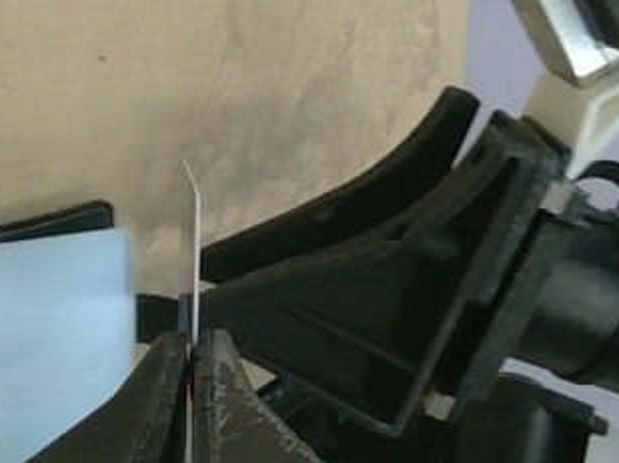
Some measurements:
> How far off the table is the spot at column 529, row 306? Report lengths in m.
0.158 meters
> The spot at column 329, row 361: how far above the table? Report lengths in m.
0.101 meters
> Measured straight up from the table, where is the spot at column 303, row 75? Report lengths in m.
0.000 meters
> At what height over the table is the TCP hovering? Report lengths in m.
0.121 meters
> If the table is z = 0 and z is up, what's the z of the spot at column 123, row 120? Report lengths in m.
0.000 meters
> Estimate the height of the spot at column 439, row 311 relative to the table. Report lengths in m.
0.134 meters
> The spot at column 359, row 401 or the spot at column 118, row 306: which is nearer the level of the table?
The spot at column 118, row 306
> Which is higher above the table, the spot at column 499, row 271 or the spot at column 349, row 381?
The spot at column 499, row 271
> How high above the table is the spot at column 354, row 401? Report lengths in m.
0.109 meters
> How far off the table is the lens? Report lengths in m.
0.201 meters
